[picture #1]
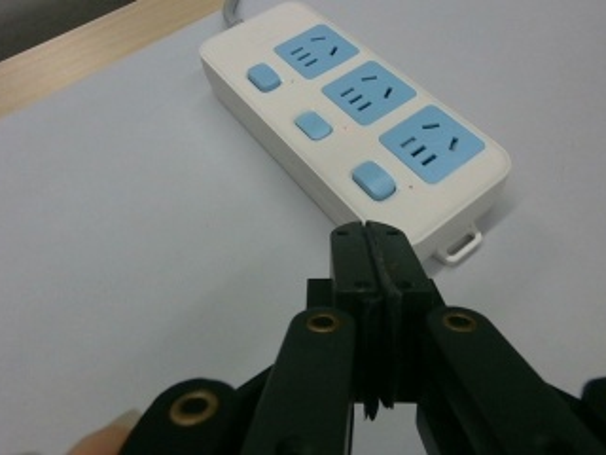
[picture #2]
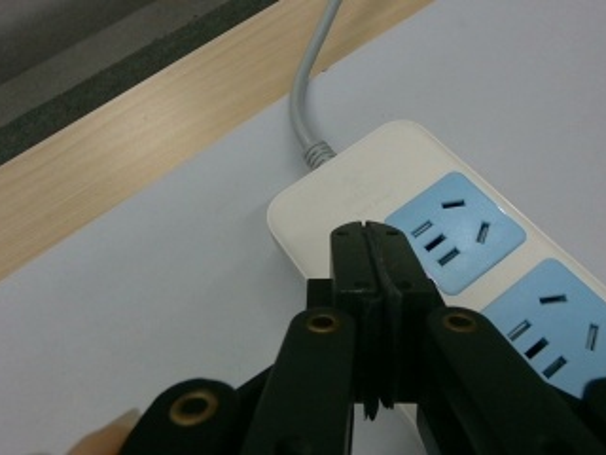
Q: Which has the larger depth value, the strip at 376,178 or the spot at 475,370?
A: strip at 376,178
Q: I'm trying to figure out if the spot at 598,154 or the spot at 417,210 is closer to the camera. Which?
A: spot at 417,210
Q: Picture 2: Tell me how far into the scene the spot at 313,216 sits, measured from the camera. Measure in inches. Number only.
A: 5.7
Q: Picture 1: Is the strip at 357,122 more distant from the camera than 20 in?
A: no
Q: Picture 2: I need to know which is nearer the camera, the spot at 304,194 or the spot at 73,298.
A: spot at 304,194
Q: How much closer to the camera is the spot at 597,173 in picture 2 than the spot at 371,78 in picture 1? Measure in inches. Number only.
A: 1.5
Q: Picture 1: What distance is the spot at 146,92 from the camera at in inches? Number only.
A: 10.2
